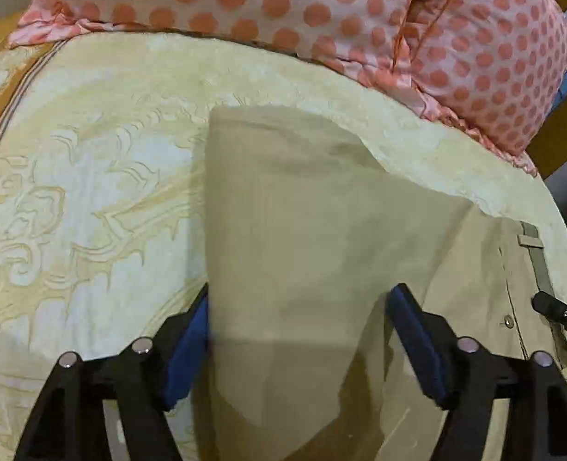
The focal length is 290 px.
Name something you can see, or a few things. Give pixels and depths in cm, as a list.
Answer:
- yellow patterned bedspread (78, 193): 12.0 cm

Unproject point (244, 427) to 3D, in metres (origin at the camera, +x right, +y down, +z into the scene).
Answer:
(-0.017, 0.076, 0.090)

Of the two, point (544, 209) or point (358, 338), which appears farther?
point (544, 209)

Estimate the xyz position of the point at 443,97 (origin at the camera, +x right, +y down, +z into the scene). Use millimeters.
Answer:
(238, -199, 343)

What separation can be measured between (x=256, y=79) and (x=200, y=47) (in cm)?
7.0

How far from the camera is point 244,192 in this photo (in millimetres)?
140

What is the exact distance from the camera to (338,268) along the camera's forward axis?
0.438 feet

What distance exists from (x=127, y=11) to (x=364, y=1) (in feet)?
0.83

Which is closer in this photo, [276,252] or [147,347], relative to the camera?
[147,347]

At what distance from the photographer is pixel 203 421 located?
9.4cm

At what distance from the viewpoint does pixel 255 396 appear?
9.6 centimetres

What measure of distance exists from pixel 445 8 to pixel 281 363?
49.1 cm

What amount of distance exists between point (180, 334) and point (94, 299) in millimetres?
53

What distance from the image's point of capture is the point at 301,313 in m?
0.12

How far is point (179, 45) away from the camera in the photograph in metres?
0.21

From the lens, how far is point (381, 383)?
11.3 cm

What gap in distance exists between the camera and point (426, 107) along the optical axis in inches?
12.38

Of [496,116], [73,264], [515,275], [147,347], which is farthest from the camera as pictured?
[496,116]
